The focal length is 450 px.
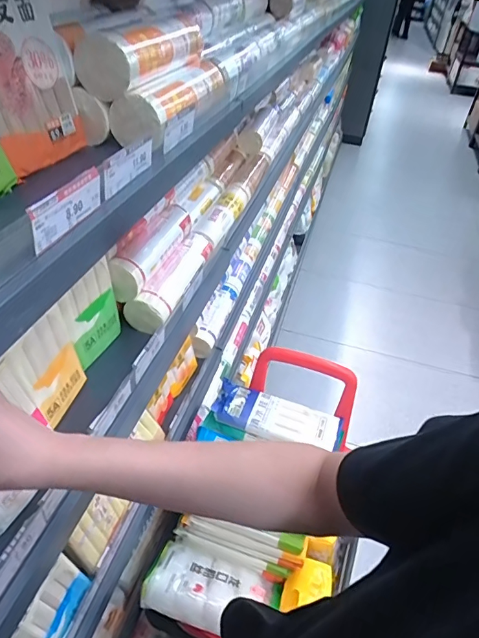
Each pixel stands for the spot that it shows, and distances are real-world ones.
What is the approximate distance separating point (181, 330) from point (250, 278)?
48.8 cm

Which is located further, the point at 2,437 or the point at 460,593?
the point at 2,437

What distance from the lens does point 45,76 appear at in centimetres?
48.7

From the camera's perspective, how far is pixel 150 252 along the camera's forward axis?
2.533 feet

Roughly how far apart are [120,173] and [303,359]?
0.659 metres

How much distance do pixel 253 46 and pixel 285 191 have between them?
1.097 meters

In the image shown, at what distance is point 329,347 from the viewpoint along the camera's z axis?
2.498 meters

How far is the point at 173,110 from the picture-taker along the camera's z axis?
562mm

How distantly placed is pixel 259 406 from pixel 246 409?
0.029m

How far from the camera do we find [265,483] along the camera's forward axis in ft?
1.298

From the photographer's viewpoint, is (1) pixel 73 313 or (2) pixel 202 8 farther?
(2) pixel 202 8

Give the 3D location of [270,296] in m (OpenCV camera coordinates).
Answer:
(0.150, -0.112, 2.207)

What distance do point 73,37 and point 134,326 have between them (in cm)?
41.5

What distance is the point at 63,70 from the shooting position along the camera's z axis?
50.7 cm

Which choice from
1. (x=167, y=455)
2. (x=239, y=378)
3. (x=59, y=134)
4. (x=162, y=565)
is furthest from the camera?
(x=239, y=378)

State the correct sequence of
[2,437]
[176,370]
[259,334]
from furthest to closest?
[259,334]
[176,370]
[2,437]

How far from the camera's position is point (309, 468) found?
15.84 inches

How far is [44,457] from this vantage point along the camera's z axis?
360 mm

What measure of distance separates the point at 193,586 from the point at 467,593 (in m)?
0.736

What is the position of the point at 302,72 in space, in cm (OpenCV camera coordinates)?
(28.5, -111.7, 204.3)

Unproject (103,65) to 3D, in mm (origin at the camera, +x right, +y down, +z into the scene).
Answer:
(-154, -286, 509)

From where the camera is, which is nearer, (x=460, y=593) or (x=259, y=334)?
(x=460, y=593)

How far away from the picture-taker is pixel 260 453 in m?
0.401
